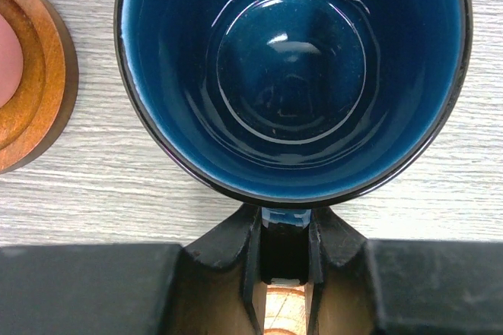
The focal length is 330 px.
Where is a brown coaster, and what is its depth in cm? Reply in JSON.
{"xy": [11, 137], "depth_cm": 16.3}
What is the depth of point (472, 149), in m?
0.185
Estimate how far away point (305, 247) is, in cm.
8.0
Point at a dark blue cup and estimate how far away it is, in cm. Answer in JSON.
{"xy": [293, 68], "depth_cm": 14.6}
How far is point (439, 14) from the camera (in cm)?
9.0
